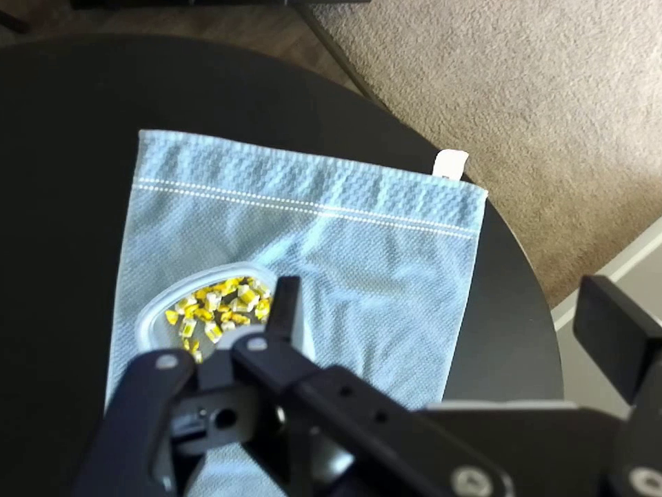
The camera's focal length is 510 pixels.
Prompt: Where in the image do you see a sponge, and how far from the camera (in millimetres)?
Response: I don't see any sponge in this image.

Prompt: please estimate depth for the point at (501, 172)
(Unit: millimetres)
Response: The point at (501, 172) sits about 1467 mm away.

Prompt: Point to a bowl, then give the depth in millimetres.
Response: (170, 295), 557 mm

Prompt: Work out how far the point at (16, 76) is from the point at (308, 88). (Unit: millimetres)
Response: Looks like 302 mm.

